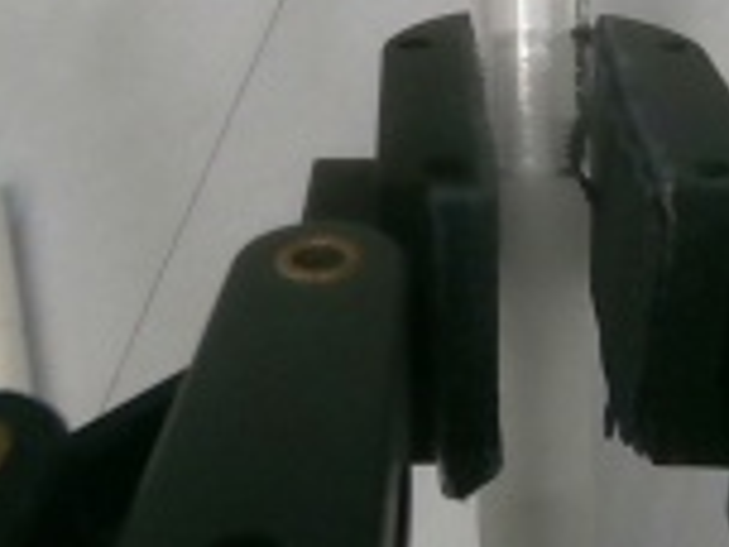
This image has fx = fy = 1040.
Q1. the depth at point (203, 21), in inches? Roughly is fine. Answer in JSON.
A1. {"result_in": 7}

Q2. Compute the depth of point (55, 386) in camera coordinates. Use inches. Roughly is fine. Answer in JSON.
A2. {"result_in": 7}

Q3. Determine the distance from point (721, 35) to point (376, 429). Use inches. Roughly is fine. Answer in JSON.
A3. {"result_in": 5}

